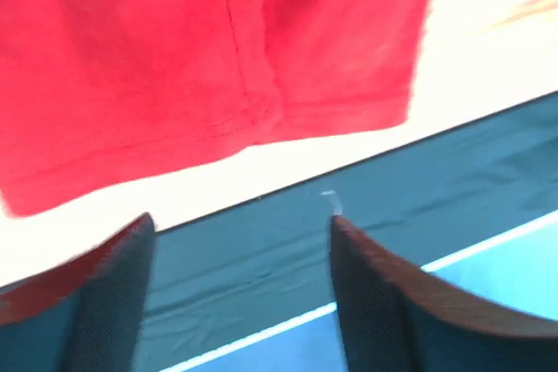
Prompt: The red cloth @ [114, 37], left or right of the fingertips, and how much?
Response: left by 5.2 cm

Prompt: Suppose you drive the end effector forward by 3.3 cm. Would you still come up short of the red cloth?
Response: yep

